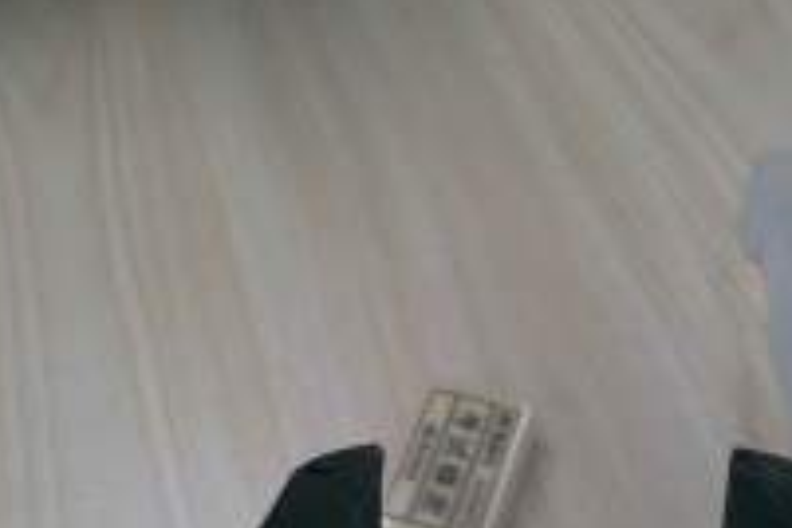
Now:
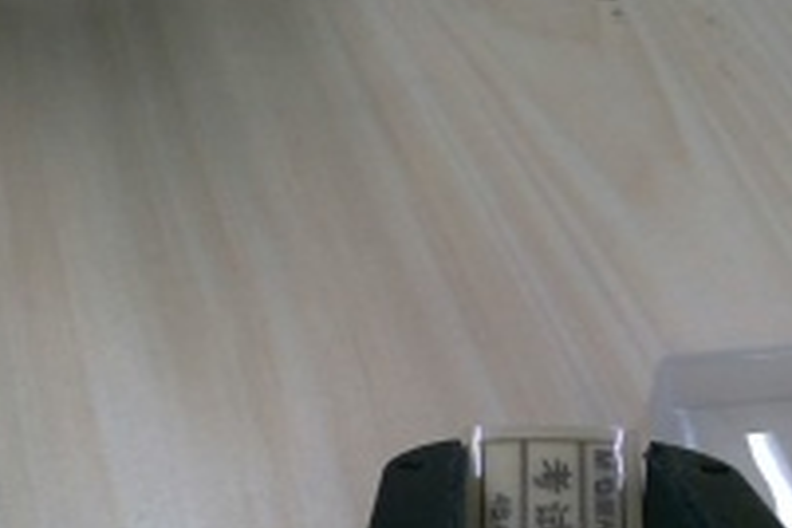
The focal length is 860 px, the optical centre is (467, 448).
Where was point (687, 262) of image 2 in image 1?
[775, 100]
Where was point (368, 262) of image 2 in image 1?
[474, 105]
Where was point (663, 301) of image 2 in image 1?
[753, 133]
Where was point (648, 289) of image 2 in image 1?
[738, 123]
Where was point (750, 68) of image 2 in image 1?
out of view
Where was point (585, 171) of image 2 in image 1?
[675, 29]
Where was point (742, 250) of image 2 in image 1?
out of view
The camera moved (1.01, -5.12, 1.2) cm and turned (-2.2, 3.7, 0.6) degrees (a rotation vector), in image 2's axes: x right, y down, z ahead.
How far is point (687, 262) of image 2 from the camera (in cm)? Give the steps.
Same point in image 1: (775, 100)
Lens distortion: small
With the camera's turn undone = (775, 100) rotated by (2.2, -3.7, -0.6) degrees = (714, 66)
Parallax in y = 66 - 262 = -196 px
Pixels from centre = 66 - 448 = -382 px
Depth = (focal length · move down - pixels from centre · move ahead) / parallax = (860 · (-5.12) - (-382) · 1.2) / (-196) = (-4403.2 - (-458.4)) / (-196) = -3944.8 / (-196) = 20.1 cm
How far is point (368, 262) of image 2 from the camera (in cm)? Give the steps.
Same point in image 1: (474, 105)
Lens distortion: small
With the camera's turn undone = (474, 105) rotated by (2.2, -3.7, -0.6) degrees = (414, 66)
Parallax in y = 66 - 262 = -196 px
Pixels from centre = 66 - 448 = -382 px
Depth = (focal length · move down - pixels from centre · move ahead) / parallax = (860 · (-5.12) - (-382) · 1.2) / (-196) = (-4403.2 - (-458.4)) / (-196) = -3944.8 / (-196) = 20.1 cm
